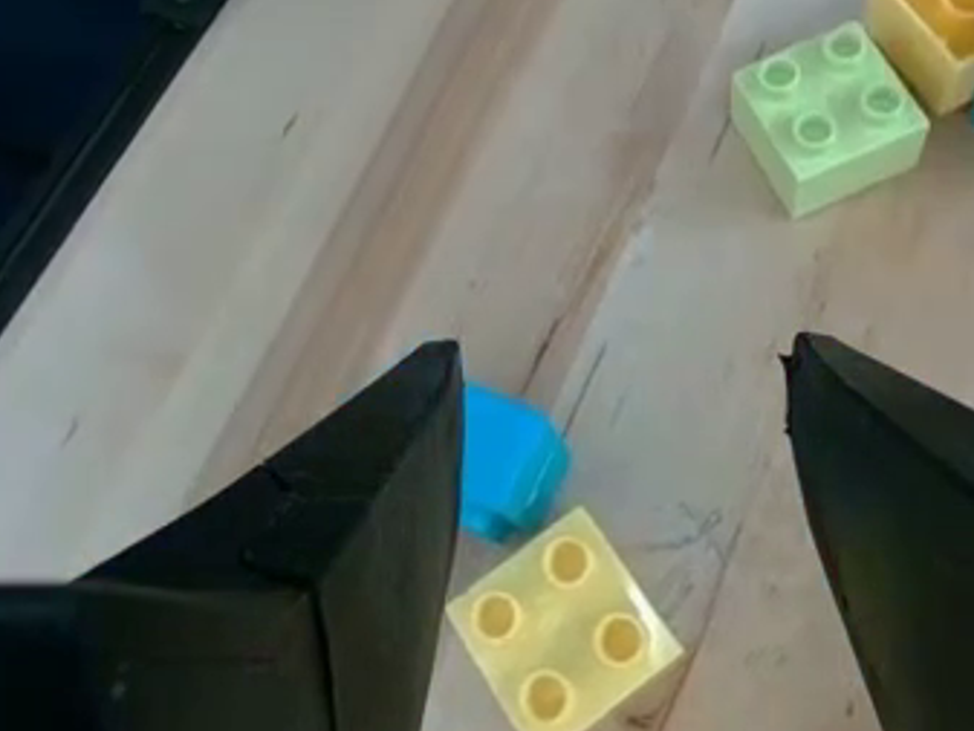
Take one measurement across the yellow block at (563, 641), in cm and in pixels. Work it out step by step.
Physical size ≈ 3.2 cm
Edge pixels: (492, 692), (641, 587)
Apparent size = sqrt((641 - 492)^2 + (692 - 587)^2) = 182 px
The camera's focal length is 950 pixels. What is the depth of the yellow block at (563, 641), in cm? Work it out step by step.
Distance = focal length * physical size / apparent size = 950 * 3.2 / 182 = 16.7 cm
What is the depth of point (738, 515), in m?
0.189
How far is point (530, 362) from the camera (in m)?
0.211
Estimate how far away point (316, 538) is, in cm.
6.3
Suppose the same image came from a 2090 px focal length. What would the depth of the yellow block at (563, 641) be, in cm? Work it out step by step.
Distance = focal length * physical size / apparent size = 2090 * 3.2 / 182 = 36.7 cm
